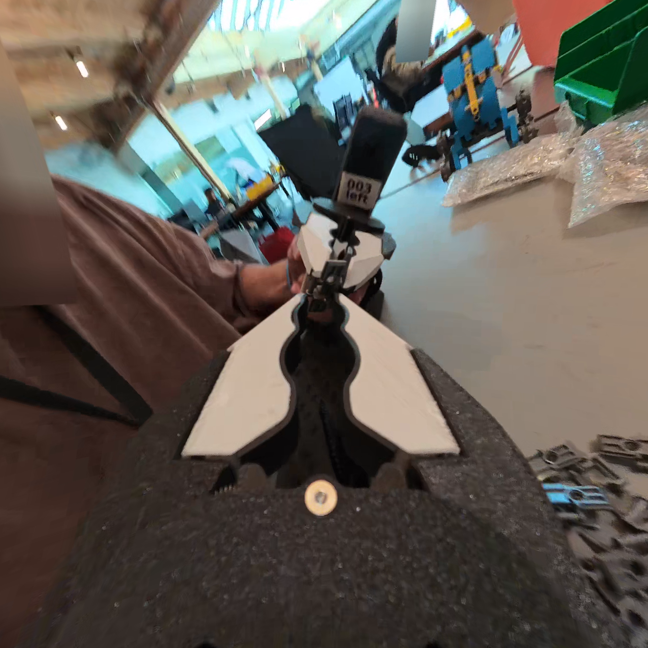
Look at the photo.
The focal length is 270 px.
Compared with point column 594, row 431, is the green bin seen at column 603, row 70 farther from the camera? -> yes
Of point column 472, row 220 and point column 242, row 321, which is a longer way from the camera? -> point column 242, row 321
Which is nearest the camera out of point column 123, row 334 and point column 2, row 518? -> point column 2, row 518
What's the distance to point column 544, row 480 from the camera position in mm? Just the number. -> 142
Say the depth of point column 475, row 129. I need it in mm. Just the number. -> 423
How far is point column 475, row 129 away from the green bin seen at column 603, row 70 in mm? Just the number. -> 161
Measure the straight-line distance from point column 594, row 431 to point column 544, row 480. I need it in mm. Just the number. -> 41
